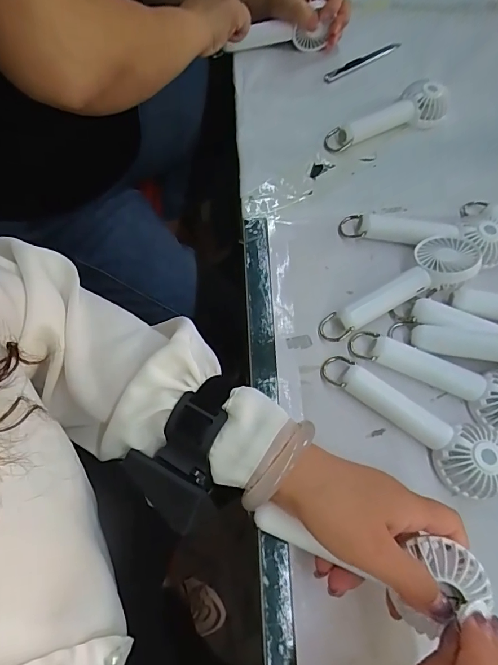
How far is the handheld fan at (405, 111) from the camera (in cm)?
49.3
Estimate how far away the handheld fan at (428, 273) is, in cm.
38.9
